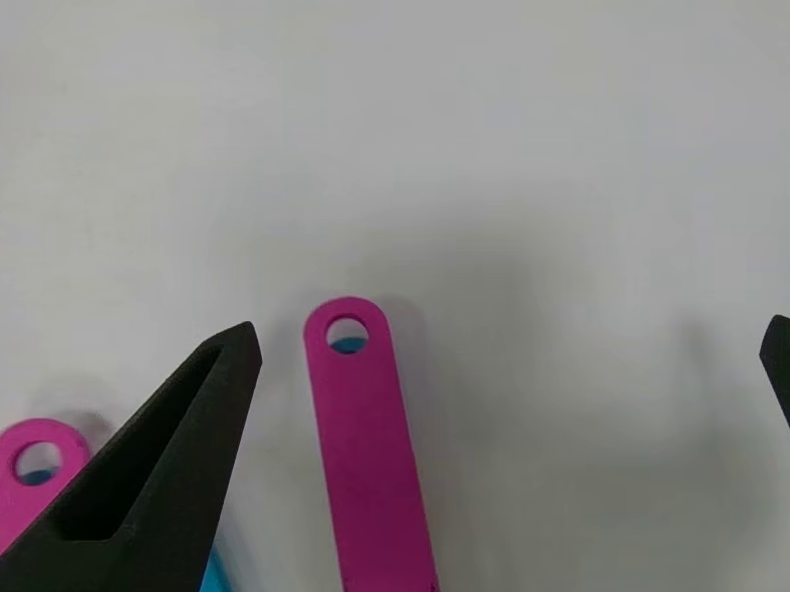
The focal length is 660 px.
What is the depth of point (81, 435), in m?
0.141
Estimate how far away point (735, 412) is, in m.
0.170
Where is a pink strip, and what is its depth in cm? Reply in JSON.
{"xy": [369, 465], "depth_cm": 14.4}
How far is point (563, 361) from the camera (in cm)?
16.8
